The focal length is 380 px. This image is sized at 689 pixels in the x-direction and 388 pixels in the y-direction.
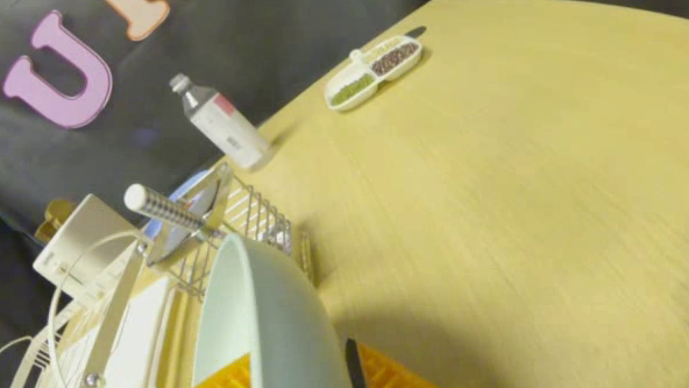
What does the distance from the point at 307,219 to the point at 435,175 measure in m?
0.14

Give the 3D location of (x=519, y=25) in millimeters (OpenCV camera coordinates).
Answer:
(209, -226, 372)

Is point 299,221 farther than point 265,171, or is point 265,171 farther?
point 265,171

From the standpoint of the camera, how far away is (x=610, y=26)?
0.880 ft

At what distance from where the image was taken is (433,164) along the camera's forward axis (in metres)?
0.30

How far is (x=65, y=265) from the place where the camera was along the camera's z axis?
0.49m

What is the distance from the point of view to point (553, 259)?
0.579 ft

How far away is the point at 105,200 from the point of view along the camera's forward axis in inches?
36.54

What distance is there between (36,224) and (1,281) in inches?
9.88

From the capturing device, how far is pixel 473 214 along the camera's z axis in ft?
0.78

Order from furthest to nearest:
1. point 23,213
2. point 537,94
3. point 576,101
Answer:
point 23,213, point 537,94, point 576,101

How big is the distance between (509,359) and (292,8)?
816mm

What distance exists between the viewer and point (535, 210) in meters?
0.21

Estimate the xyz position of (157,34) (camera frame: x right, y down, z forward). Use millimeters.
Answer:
(-420, -424, 727)

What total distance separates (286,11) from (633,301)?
2.714ft

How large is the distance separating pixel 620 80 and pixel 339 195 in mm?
275

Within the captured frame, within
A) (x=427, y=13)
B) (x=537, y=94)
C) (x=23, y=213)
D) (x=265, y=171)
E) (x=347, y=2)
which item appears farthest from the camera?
(x=23, y=213)

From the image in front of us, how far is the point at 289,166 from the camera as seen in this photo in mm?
484

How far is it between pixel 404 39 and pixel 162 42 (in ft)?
1.87

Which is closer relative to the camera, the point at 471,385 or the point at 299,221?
the point at 471,385

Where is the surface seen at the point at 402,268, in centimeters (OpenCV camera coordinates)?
(3.8, 5.5, 24.1)

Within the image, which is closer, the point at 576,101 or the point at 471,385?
the point at 471,385

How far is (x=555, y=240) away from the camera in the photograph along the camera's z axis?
0.18 m
